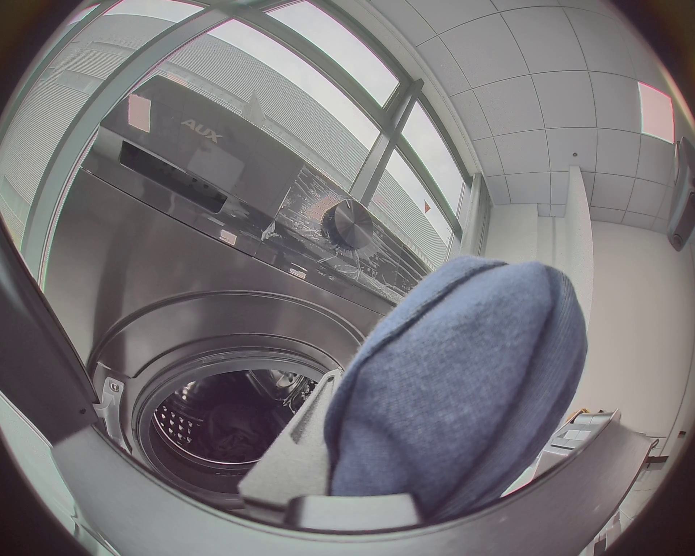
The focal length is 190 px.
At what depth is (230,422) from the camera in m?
0.293

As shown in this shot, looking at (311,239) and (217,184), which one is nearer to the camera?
(217,184)

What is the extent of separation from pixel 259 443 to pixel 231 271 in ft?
1.408

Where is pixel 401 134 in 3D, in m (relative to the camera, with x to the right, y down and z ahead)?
(0.436, -1.146, 1.238)

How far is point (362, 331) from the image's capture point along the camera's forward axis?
26.1cm

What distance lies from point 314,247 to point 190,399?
1.828 ft

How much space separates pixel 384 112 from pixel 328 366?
1672mm

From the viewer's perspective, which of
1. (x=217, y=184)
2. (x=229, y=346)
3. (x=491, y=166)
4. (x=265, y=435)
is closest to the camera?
(x=217, y=184)

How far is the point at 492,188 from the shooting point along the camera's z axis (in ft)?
6.796

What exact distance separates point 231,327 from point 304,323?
0.268ft

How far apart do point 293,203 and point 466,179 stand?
286.0 cm

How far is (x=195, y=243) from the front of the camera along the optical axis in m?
0.135

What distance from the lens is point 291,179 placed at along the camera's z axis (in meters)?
0.175

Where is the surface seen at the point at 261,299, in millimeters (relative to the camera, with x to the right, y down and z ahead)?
(-87, 22, 181)

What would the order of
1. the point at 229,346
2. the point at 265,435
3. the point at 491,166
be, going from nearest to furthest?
the point at 229,346
the point at 265,435
the point at 491,166

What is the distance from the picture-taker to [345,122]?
103.7cm

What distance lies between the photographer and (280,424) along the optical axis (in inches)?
16.48

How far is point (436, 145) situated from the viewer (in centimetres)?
162.4

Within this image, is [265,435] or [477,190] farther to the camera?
[477,190]

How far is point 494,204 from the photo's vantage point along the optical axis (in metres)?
2.311

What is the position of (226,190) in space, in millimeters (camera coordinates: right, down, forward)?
(-103, -76, 135)

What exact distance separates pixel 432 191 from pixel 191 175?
194.4cm

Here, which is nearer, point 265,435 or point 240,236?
point 240,236
